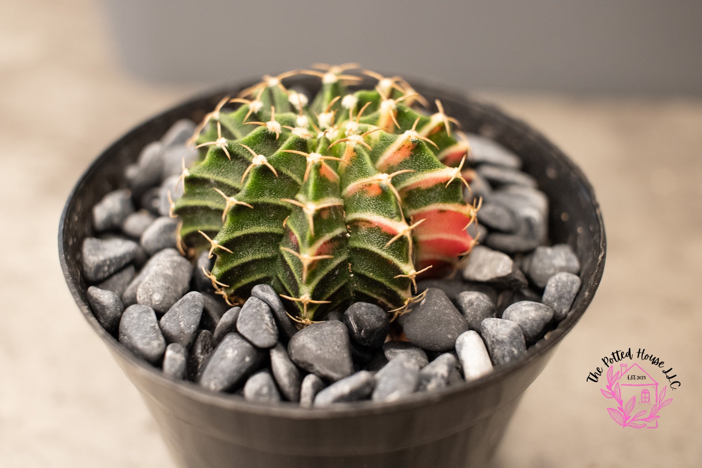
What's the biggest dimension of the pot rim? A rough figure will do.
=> 0.09m
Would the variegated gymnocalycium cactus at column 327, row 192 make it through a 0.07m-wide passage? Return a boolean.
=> true
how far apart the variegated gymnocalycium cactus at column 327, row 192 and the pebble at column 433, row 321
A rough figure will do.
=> 0.03m
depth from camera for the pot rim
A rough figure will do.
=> 0.14m
